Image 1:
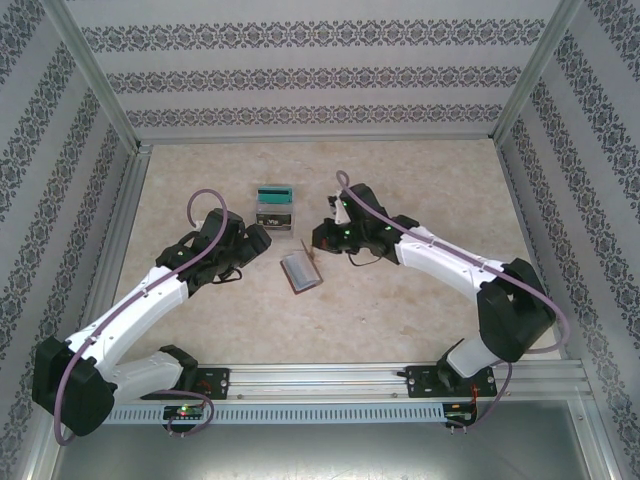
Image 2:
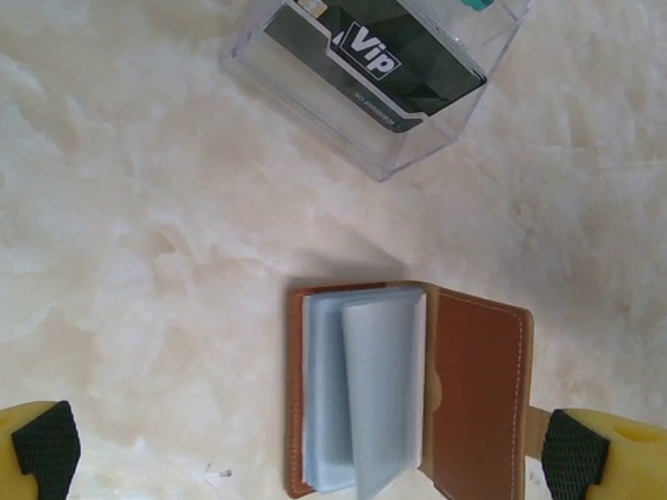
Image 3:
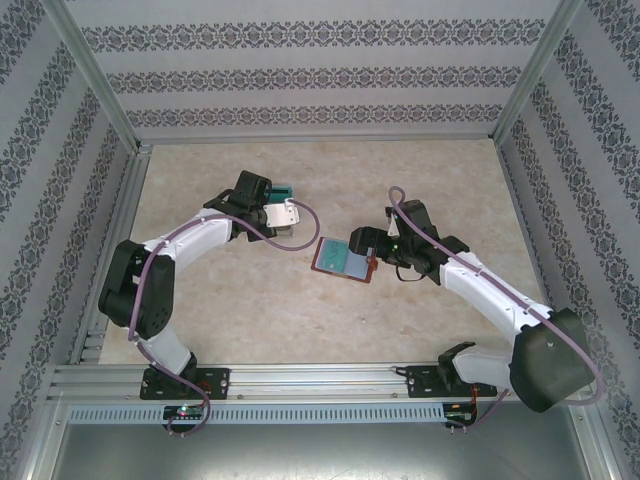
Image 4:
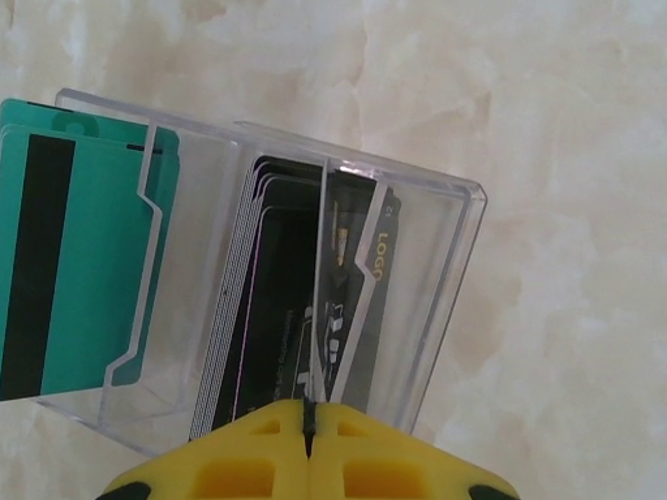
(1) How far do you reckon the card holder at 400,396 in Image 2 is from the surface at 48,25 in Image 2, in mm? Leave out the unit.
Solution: 225
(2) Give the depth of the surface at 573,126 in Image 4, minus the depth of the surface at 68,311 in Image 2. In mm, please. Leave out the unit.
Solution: -49
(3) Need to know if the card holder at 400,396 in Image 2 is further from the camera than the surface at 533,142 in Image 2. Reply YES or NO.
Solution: NO
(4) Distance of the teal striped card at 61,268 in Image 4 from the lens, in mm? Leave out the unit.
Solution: 154
